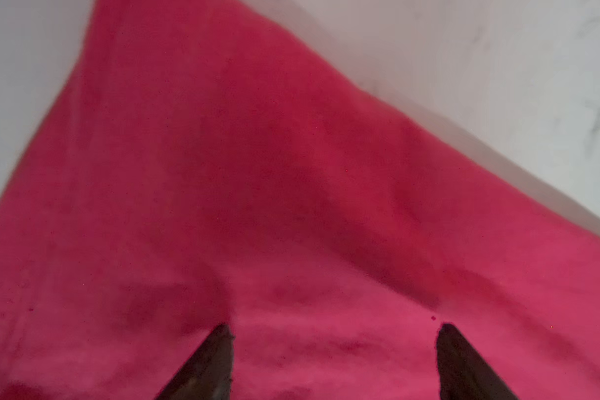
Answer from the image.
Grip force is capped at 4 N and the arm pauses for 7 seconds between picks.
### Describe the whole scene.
A pinkish-red piece of fabric with soft folds fills most of the view, lying on a pale, whitish surface. Two dark gripper tips poke in from the bottom edge.

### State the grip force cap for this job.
4 N

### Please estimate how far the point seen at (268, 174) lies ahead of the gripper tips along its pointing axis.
About 0.9 inches

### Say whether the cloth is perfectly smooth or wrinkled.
Slightly wrinkled

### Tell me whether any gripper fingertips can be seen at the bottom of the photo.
Yes, two dark fingertips show at the bottom edge.

